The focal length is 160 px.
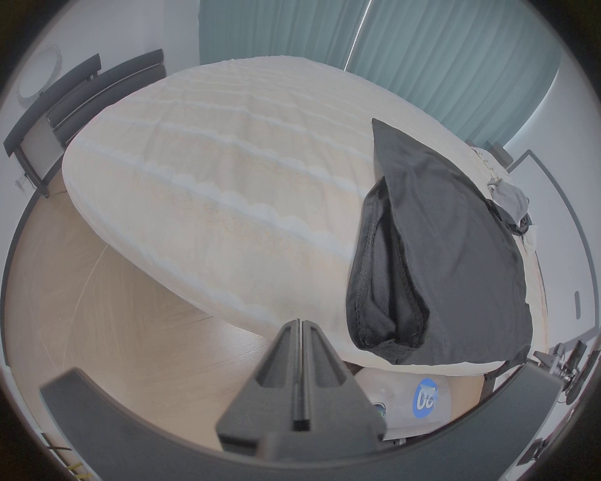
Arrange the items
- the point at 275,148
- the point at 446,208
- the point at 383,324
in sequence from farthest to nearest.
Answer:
the point at 446,208 → the point at 275,148 → the point at 383,324

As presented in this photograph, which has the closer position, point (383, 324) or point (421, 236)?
point (383, 324)

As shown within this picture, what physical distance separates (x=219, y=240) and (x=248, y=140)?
0.433ft

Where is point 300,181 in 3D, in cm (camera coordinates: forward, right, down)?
(15.9, 0.0, -6.0)

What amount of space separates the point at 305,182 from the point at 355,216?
0.198 feet

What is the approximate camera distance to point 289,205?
14.2cm

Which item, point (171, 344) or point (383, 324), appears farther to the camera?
point (171, 344)

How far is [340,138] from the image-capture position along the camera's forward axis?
0.709 ft

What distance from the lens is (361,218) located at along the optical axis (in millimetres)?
154

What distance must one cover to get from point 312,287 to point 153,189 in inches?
6.80

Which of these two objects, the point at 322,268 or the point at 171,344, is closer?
the point at 322,268

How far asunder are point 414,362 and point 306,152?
25.8cm

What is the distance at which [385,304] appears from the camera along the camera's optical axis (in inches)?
4.74

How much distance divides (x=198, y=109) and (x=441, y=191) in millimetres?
436

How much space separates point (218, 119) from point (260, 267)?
0.723ft

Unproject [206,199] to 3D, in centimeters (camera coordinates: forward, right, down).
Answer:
(12.7, -8.2, -3.6)

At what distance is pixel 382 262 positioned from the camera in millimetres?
134

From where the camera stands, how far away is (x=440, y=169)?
25.6 cm

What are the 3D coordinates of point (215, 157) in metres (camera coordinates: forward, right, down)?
(0.149, -0.090, -0.088)

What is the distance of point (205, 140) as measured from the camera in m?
0.16

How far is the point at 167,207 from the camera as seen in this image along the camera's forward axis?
118 millimetres

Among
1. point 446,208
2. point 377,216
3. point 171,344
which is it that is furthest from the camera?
point 171,344

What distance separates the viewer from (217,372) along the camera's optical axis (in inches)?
14.77
